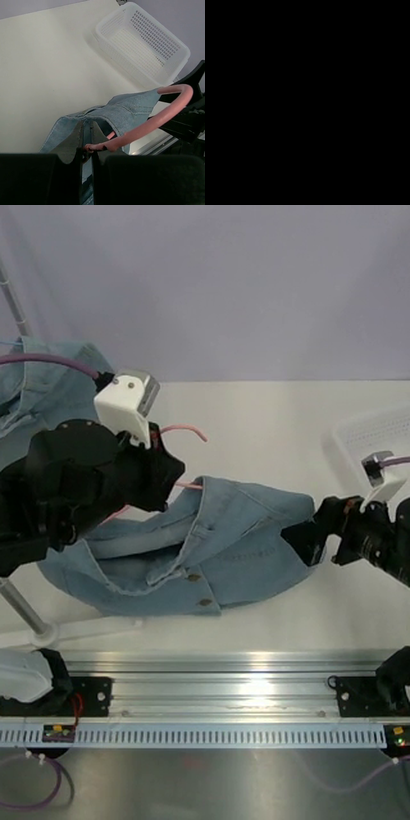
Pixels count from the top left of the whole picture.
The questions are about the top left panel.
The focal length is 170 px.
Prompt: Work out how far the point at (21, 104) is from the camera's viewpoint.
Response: 54.8 centimeters

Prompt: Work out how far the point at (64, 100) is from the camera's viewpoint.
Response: 59.6 centimeters

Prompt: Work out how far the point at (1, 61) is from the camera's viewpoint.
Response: 58.1 centimeters

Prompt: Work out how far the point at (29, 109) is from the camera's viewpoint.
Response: 55.0 centimeters

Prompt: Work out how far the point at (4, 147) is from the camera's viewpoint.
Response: 48.8 centimeters

